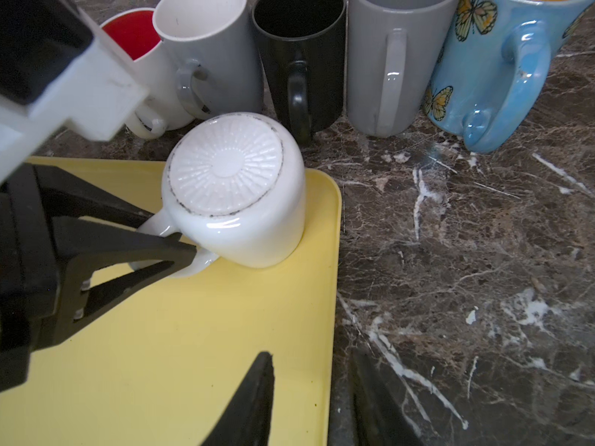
gripper advance to level with the black mug at (308, 39)	16.7 centimeters
jaw tips to the white mug at (233, 191) forward along the approach axis	7.2 centimeters
lateral move to align with the white mug at (233, 191)	4.2 centimeters to the left
the blue mug at (506, 38) relative offset (hand frame)	13.5 centimeters to the right, 11.5 centimeters up, 14.1 centimeters forward
sideways alignment to the big grey mug at (397, 30)	6.1 centimeters to the right
TCP to the big grey mug at (397, 30) along tool axis	14.5 centimeters
